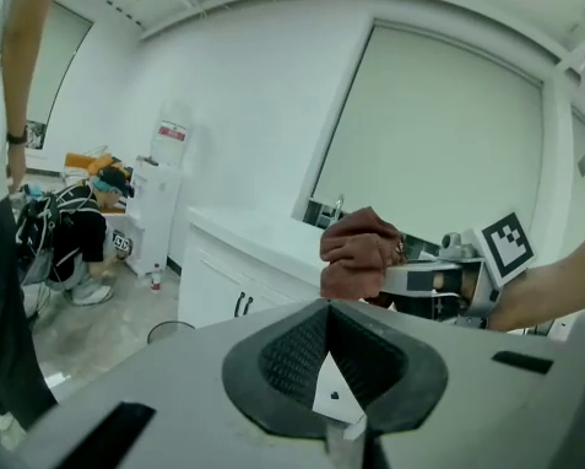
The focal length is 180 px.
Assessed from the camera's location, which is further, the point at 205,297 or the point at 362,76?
the point at 362,76

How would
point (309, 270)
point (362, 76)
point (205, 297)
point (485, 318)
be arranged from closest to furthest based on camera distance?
point (485, 318) → point (309, 270) → point (205, 297) → point (362, 76)

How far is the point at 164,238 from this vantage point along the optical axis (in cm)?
149.1

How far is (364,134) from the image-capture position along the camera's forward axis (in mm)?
1040

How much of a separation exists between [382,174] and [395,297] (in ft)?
3.427

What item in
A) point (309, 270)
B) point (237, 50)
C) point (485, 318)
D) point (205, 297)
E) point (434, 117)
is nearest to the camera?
point (485, 318)

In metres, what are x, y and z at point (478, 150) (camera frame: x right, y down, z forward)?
(1.197, -0.526, 0.753)

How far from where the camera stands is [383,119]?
98.2 centimetres

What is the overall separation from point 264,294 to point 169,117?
144.4cm

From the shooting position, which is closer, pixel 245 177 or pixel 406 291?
pixel 406 291

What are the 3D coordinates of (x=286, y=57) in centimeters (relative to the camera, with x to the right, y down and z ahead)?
(-10.4, -133.3, 105.0)

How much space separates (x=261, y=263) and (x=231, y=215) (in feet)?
1.017

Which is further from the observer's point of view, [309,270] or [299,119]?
[299,119]

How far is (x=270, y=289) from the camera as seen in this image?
625mm

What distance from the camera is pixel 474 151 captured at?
770 mm

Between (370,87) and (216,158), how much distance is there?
125.2 centimetres

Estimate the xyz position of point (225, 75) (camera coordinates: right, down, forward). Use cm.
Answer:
(-65.2, -135.3, 126.8)

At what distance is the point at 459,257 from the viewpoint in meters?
0.139

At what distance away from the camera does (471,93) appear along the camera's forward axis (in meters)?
0.703

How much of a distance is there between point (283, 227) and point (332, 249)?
686 mm

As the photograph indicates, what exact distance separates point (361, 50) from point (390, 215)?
1.303m

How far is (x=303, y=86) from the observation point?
1.016m

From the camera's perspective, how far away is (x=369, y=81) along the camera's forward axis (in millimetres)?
983
